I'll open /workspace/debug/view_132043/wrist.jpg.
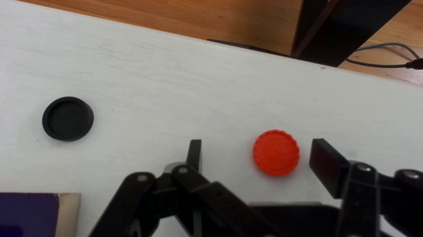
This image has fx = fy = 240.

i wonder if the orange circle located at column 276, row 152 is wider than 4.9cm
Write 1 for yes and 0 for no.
0
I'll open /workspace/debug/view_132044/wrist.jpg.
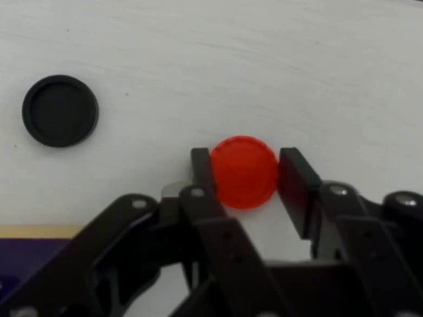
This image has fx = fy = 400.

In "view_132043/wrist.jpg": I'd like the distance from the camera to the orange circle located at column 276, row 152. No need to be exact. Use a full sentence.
The distance between the lens and the orange circle located at column 276, row 152 is 17cm.
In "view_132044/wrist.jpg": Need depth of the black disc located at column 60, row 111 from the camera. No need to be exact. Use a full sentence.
From where the picture was taken, the black disc located at column 60, row 111 is about 17cm away.
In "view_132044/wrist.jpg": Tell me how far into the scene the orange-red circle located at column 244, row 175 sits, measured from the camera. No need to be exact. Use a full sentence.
The distance between the lens and the orange-red circle located at column 244, row 175 is 17cm.
